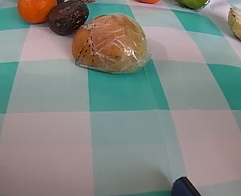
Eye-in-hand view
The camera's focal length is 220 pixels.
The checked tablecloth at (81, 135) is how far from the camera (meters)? 0.133
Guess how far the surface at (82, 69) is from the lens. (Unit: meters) 0.174
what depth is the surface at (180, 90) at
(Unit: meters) 0.172
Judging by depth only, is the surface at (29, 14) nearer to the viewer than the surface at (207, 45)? Yes
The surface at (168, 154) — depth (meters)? 0.132
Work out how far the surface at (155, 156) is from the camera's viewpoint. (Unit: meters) 0.130
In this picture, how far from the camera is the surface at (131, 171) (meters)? 0.121
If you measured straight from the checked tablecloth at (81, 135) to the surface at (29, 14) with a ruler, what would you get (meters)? 0.141
